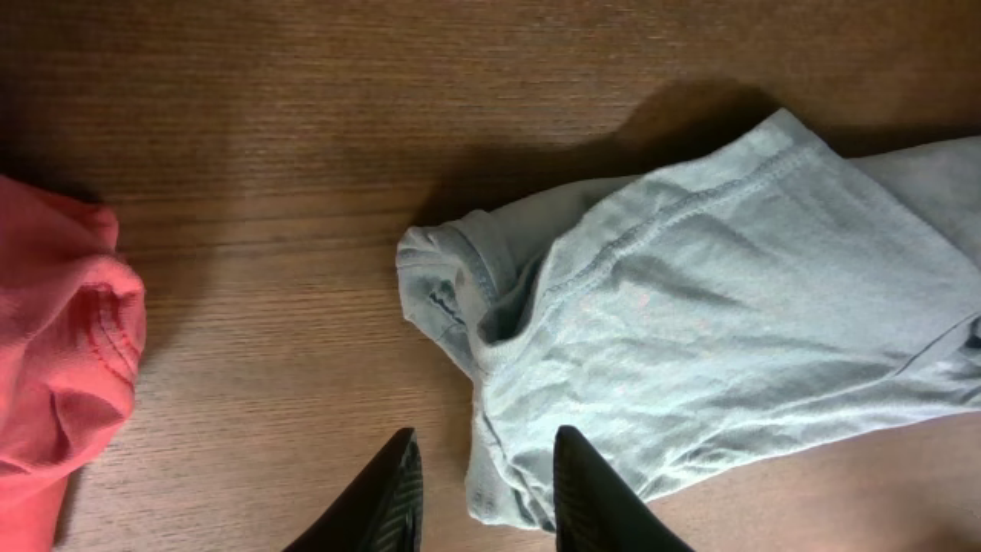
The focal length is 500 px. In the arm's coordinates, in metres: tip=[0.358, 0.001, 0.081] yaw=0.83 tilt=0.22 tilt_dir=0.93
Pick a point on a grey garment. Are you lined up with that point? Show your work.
Grey garment: at (713, 308)
Spot straight below the gripper: (437, 277)
Error right in the image ≈ 0.101 m
Error up in the image ≈ -0.017 m
Image right, in the arm's axes = (cos(yaw), sin(yaw)) = (cos(0.83), sin(0.83)) = (0.675, 0.738)
Image up, in the arm's axes = (-sin(yaw), cos(yaw)) = (-0.738, 0.675)
Move = error right * image right + error up * image up = 0.101 * (0.675, 0.738) + (-0.017) * (-0.738, 0.675) = (0.081, 0.063) m
Target = tip + move = (0.358, 0.001) + (0.081, 0.063) = (0.439, 0.064) m
Length of the move = sqrt(0.081^2 + 0.063^2) = 0.103 m
Lined up (within 0.02 m)? 0.103 >= 0.02, so no
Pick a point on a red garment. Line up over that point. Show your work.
Red garment: at (66, 229)
Spot straight below the gripper: (437, 277)
Error right in the image ≈ -0.088 m
Error up in the image ≈ 0.032 m
Image right, in the arm's axes = (cos(yaw), sin(yaw)) = (cos(0.83), sin(0.83)) = (0.675, 0.738)
Image up, in the arm's axes = (-sin(yaw), cos(yaw)) = (-0.738, 0.675)
Move = error right * image right + error up * image up = -0.088 * (0.675, 0.738) + 0.032 * (-0.738, 0.675) = (-0.083, -0.043) m
Target = tip + move = (0.358, 0.001) + (-0.083, -0.043) = (0.275, -0.042) m
Length of the move = sqrt((-0.083)^2 + (-0.043)^2) = 0.093 m
Lined up before the move (within 0.02 m)? 0.093 >= 0.02, so no
